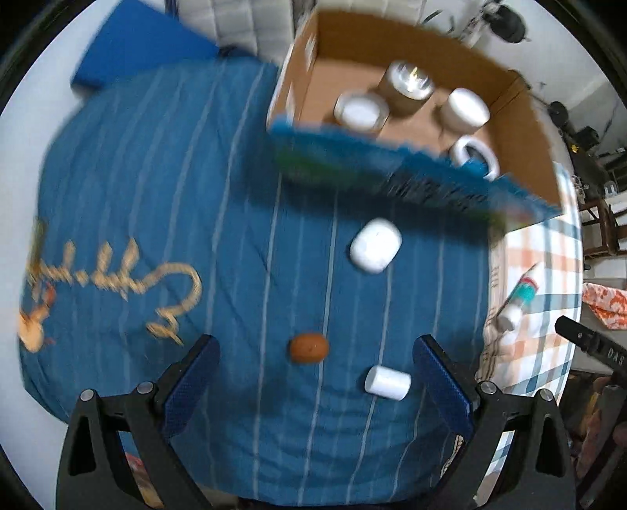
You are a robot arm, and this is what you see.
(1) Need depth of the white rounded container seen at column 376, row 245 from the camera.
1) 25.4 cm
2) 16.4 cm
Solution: 1
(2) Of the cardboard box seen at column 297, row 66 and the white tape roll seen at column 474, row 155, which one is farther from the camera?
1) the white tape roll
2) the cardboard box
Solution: 1
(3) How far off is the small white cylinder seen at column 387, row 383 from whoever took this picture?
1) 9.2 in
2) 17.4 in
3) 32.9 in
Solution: 1
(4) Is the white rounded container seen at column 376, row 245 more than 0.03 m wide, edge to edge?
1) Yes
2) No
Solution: 1
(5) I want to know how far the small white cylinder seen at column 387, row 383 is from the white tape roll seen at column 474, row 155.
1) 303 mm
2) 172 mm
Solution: 1
